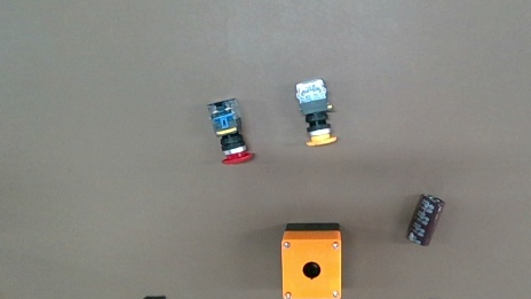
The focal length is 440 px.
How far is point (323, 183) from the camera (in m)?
0.59
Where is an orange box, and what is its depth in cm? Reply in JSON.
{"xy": [311, 245], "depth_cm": 53.8}
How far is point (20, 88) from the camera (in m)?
0.56
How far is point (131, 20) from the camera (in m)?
0.55
